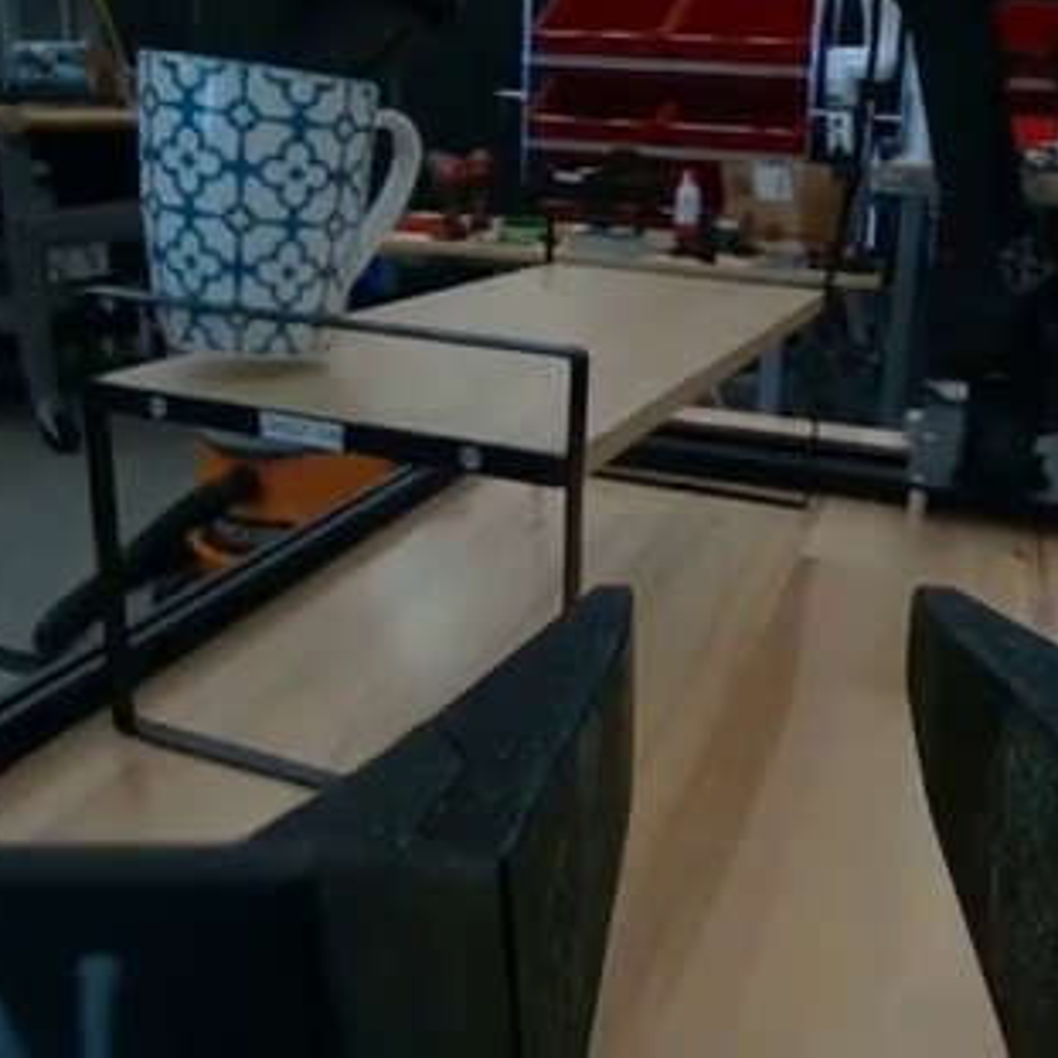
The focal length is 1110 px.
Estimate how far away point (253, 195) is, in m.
0.386
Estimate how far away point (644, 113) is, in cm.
342.5
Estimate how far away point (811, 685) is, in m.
0.514
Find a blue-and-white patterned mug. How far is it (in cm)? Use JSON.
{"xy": [256, 134], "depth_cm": 37.6}
